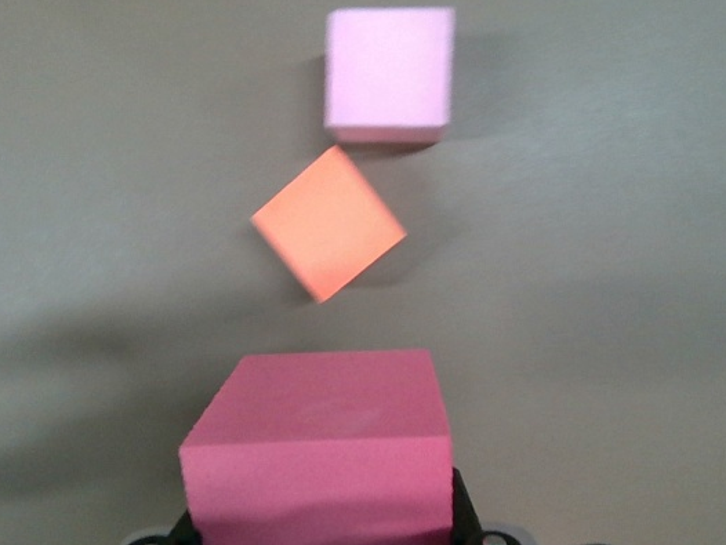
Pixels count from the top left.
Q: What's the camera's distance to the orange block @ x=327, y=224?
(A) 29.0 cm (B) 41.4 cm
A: A
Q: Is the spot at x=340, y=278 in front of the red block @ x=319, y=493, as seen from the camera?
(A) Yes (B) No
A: B
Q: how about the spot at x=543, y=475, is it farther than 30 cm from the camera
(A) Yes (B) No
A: A
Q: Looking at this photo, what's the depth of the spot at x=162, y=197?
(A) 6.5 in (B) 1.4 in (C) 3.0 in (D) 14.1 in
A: D
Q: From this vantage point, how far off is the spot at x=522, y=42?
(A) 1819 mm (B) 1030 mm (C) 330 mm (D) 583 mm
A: C
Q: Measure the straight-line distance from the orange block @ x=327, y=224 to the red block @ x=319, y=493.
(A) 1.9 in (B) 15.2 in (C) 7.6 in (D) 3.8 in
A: C
